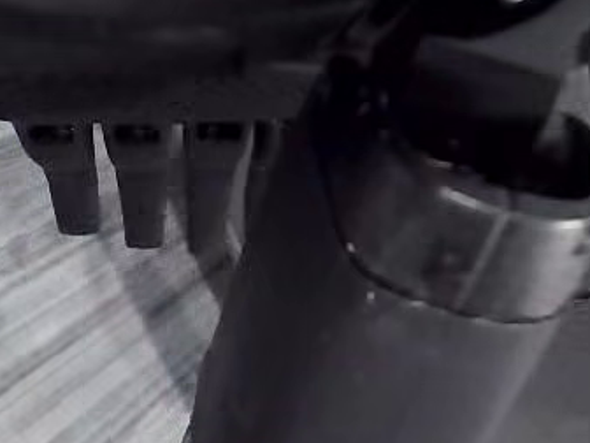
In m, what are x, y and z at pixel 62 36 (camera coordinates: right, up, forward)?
(-0.023, 0.018, 0.053)

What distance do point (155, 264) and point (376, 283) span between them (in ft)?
2.521

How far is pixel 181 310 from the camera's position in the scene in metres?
0.806

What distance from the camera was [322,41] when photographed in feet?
0.181

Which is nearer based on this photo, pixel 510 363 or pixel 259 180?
pixel 510 363

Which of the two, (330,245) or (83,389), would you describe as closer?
(330,245)

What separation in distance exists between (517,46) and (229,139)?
0.082 metres

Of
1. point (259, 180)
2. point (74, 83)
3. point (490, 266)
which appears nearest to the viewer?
point (490, 266)

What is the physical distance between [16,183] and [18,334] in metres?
0.191

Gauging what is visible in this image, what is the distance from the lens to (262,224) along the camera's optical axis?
5.5cm

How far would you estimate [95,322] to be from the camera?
0.694 meters

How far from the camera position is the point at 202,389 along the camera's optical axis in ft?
0.210

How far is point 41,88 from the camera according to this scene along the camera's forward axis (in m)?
0.067

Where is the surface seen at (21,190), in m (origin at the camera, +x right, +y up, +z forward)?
(-0.347, 0.040, 0.652)

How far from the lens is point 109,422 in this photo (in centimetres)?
68.5

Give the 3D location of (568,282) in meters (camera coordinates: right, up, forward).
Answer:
(0.022, -0.005, 0.048)

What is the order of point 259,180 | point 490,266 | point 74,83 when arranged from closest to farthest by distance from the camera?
point 490,266
point 74,83
point 259,180

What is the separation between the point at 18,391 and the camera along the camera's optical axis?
602mm

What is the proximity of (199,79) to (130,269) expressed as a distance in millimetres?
724

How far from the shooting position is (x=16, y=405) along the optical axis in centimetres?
59.7

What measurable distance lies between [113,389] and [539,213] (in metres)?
0.743

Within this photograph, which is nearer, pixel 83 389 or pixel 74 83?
pixel 74 83
